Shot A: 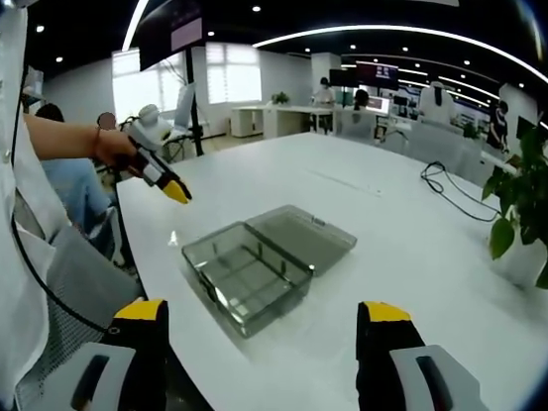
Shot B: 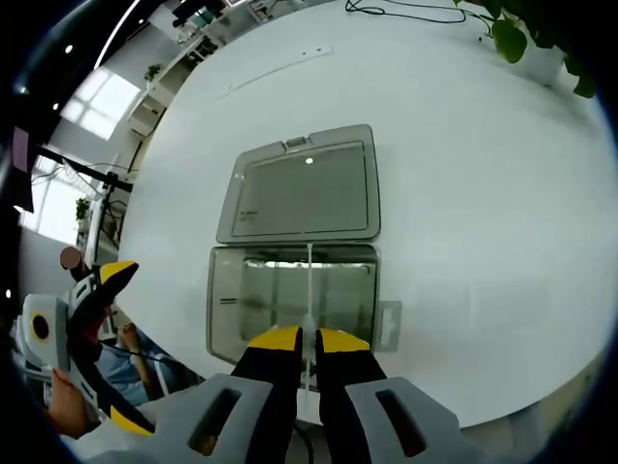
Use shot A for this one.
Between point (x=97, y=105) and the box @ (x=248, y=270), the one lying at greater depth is point (x=97, y=105).
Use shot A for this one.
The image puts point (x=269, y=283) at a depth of 29 centimeters.
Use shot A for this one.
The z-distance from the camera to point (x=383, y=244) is 36 centimeters.
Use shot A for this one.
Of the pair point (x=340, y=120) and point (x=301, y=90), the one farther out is point (x=301, y=90).
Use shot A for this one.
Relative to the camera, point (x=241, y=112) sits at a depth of 467 centimeters.
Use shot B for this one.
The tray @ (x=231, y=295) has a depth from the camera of 21 centimeters.
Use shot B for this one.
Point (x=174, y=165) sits 39 centimeters from the camera.
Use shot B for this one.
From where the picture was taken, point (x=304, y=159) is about 21 centimeters away.
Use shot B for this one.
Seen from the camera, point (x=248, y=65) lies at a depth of 40 centimeters.
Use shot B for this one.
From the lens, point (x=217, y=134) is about 34 centimeters away.
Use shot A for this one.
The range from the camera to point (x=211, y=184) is 61 centimeters.
